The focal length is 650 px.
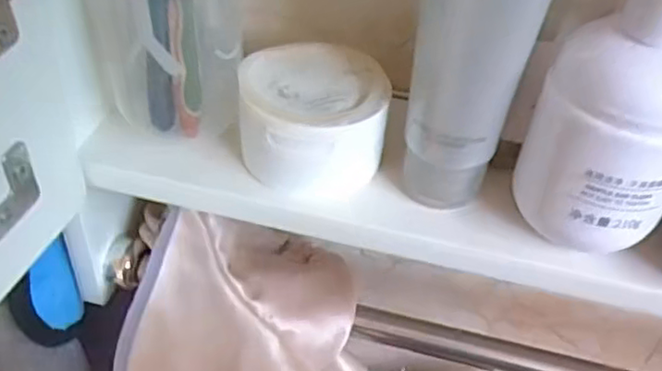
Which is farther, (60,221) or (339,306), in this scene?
(339,306)

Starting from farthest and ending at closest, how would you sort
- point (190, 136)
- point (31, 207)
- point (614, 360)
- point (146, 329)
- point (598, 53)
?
point (614, 360)
point (146, 329)
point (190, 136)
point (31, 207)
point (598, 53)

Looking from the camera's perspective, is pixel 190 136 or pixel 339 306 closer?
pixel 190 136

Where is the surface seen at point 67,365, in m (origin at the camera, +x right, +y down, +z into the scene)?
(-0.153, 0.105, 0.375)

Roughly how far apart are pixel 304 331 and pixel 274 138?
116 millimetres

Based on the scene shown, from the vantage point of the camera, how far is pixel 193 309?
332 mm

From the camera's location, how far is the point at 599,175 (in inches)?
9.32

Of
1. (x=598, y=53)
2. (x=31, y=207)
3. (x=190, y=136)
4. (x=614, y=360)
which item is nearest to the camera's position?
(x=598, y=53)

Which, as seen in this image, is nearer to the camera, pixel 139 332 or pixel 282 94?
pixel 282 94

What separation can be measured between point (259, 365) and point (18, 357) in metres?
0.135

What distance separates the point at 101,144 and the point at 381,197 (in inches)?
5.17

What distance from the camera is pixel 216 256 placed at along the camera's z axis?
33.5 centimetres

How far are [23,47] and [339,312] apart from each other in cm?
19.9

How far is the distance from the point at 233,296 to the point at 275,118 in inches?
4.28

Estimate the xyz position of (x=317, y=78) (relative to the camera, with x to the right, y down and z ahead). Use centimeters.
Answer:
(-0.6, -4.8, 29.0)

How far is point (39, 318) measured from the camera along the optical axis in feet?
1.064

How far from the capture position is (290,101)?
10.88 inches

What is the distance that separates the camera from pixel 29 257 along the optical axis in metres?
0.269

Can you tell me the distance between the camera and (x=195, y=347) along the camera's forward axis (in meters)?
0.333

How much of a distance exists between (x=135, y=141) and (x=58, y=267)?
0.090 meters

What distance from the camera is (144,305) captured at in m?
0.339

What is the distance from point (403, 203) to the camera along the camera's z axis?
28.7cm

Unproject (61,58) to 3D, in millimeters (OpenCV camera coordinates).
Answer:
(-109, -52, 263)
